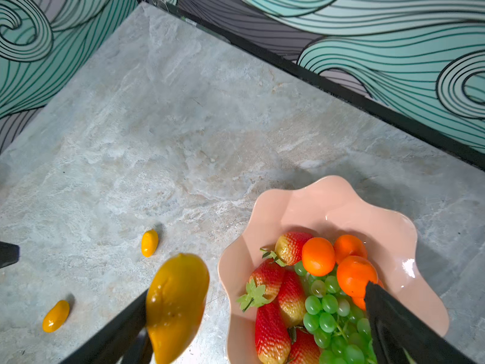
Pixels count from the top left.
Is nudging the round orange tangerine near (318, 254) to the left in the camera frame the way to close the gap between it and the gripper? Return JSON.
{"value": "yes"}
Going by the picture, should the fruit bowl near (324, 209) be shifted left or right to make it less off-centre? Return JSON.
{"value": "left"}
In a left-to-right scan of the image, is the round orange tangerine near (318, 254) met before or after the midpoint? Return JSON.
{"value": "after"}
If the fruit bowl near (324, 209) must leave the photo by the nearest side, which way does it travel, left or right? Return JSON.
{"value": "right"}
